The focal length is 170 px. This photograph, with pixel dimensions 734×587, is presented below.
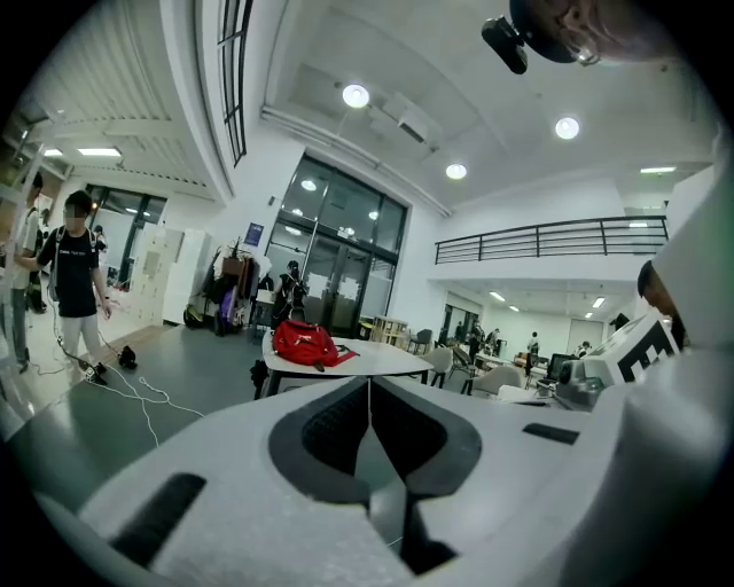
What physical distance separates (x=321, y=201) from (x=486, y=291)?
225.54 inches

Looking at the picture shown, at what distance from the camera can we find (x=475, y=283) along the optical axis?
4.665 m

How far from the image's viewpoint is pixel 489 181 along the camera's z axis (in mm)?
3571

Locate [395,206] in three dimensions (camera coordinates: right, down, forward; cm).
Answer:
(88.1, -271.4, 510.5)

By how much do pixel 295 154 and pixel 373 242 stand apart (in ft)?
9.781

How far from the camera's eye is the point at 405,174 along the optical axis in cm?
434.1

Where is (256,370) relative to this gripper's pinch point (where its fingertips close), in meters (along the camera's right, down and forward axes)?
(-0.527, 0.313, 0.585)

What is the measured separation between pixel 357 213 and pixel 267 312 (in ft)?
10.927

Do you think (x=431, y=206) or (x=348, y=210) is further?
(x=431, y=206)

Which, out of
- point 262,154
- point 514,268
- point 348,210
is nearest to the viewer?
point 262,154

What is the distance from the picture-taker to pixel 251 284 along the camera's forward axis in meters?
2.846

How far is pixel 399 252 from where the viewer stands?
16.505 ft

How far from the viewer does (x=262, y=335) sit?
8.734 feet

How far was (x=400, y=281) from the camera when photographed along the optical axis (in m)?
4.788

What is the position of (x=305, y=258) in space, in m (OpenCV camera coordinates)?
(-1.404, -0.789, 3.808)

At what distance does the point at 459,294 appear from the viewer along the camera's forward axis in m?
5.976

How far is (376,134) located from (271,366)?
4821 millimetres

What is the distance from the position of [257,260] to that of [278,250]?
28.65 inches

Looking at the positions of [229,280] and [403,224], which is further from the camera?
[403,224]

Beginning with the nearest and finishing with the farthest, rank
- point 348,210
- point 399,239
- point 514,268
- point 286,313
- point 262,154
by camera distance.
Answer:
point 286,313
point 262,154
point 514,268
point 348,210
point 399,239

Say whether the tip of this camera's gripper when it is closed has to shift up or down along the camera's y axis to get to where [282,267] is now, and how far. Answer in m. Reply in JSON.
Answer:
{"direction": "up", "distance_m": 0.613}

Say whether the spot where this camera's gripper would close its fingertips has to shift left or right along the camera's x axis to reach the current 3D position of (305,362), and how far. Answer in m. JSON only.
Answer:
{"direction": "left", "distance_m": 0.294}

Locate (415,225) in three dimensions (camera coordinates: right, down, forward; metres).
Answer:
(1.487, -2.076, 5.015)

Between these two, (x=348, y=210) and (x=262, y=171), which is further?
(x=348, y=210)

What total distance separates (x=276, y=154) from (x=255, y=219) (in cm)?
165.5

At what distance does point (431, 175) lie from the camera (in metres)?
4.126

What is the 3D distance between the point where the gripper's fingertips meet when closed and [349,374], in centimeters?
77.2
